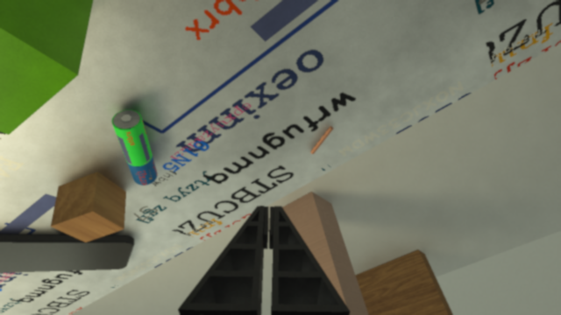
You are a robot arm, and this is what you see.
Q1. How much more distant than the block at (89, 207) is the phone at (62, 253)? [centimeters]
A1. 9.3 cm.

Q2. How much more distant than pixel (429, 49) is pixel (106, 233)? [centimeters]
A2. 3.8 cm.

Q3. How much more distant than pixel (45, 120) is pixel (386, 179)? [centimeters]
A3. 179.7 cm.

Q4. How much more distant than the battery at (135, 146) is pixel (359, 210)? [centimeters]
A4. 204.2 cm.

Q5. what depth is pixel (415, 35) at
[centimeters]
A5. 23.6 cm.

Q6. Would you say pixel (24, 162) sits under 40 cm away from the camera? (Y/N)
A6. Y.

Q7. Checking: how far is the battery at (135, 146) from the phone at (62, 253)? [centimeters]
A7. 19.5 cm.

Q8. how far between the block at (89, 207) and pixel (386, 179)
[centimeters]
A8. 191.7 cm.

